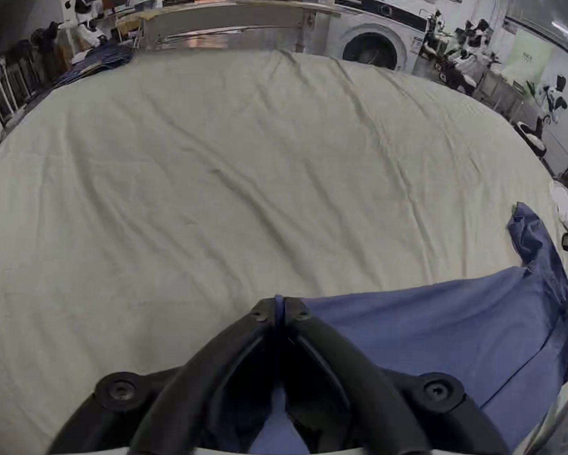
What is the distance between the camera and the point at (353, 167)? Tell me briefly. In camera coordinates, the point at (353, 167) has a depth of 0.283 m.
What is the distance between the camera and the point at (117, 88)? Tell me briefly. In camera coordinates, the point at (117, 88) has a depth of 0.341 m.
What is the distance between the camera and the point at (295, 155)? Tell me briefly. In camera coordinates, the point at (295, 155) has a depth of 0.279 m.
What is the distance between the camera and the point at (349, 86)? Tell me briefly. In camera coordinates, the point at (349, 86) has a depth of 0.440 m.
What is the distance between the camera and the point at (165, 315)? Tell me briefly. In camera coordinates, the point at (165, 315) has a depth of 0.163 m.
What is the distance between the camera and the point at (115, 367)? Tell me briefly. In camera coordinates, the point at (115, 367) has a depth of 0.129 m.
